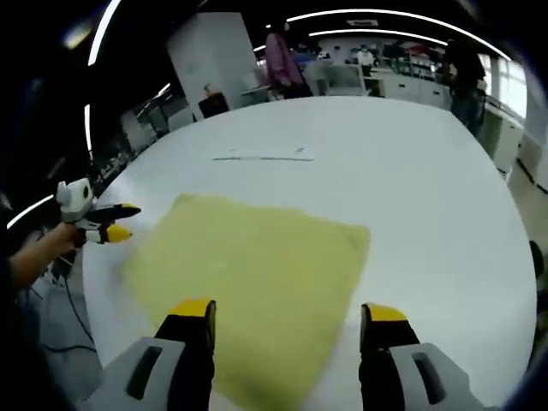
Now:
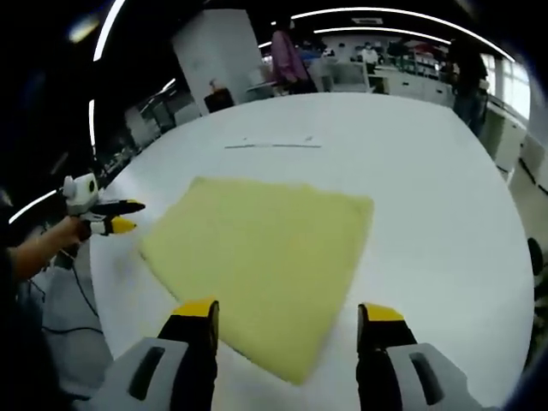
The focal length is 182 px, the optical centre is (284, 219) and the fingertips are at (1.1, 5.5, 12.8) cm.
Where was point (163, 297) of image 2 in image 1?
[154, 315]
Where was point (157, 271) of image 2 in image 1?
[148, 285]
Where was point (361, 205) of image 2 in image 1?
[356, 235]
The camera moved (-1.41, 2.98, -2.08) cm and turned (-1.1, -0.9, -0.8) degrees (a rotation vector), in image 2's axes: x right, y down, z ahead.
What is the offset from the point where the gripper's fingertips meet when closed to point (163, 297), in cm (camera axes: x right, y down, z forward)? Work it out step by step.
Match in image 1: (154, 315)
Lens distortion: too large to triangulate
Depth by eye ≈ 19.6 cm
Right of the camera ≈ -16.9 cm
Down from the camera ≈ 10.9 cm
From the fingertips = (right, down, depth) - fingertips = (-16.9, 10.9, 19.6) - (1.1, 5.5, 12.8) = (-18.0, 5.4, 6.8) cm
Would closing now pinch that exact spot? no
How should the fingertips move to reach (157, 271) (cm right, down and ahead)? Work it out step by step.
Match in image 1: (148, 285)
Lens distortion: too large to triangulate
Depth by eye ≈ 23.0 cm
Right of the camera ≈ -20.3 cm
Down from the camera ≈ 8.1 cm
From the fingertips = (right, down, depth) - fingertips = (-20.3, 8.1, 23.0) - (1.1, 5.5, 12.8) = (-21.4, 2.6, 10.2) cm
Would closing now pinch that exact spot? no
